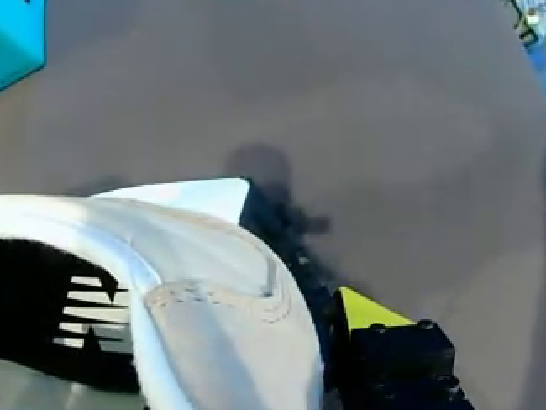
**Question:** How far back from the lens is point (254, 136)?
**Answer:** It's roughly 37.2 cm from the lens.

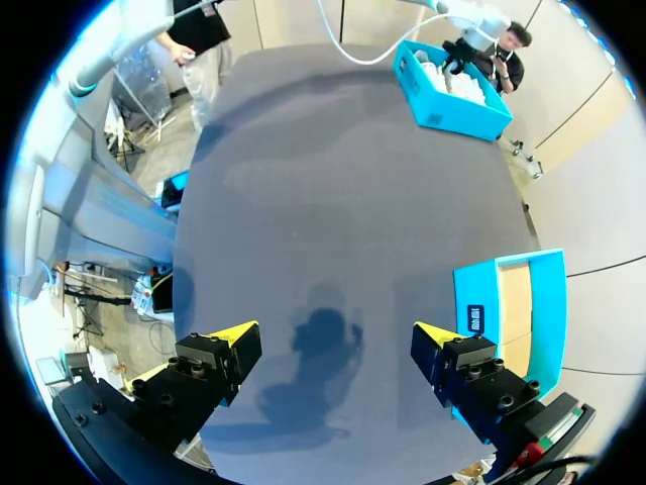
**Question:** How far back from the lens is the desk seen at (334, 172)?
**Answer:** It's roughly 45.7 cm from the lens.

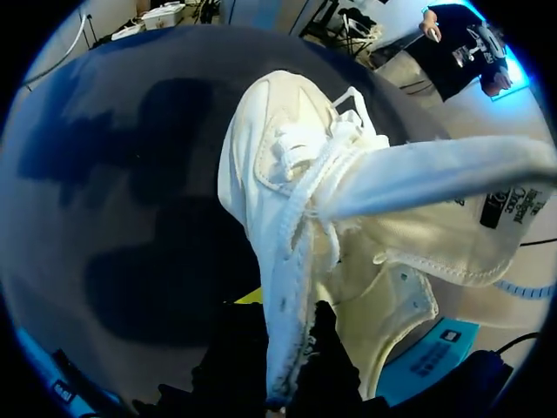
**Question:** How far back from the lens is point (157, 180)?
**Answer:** It's roughly 15.0 cm from the lens.

